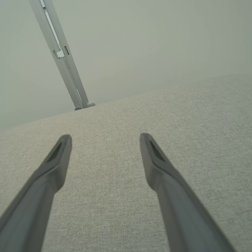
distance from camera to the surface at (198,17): 26.5 inches
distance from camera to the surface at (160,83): 31.6 inches
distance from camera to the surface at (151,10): 25.2 inches
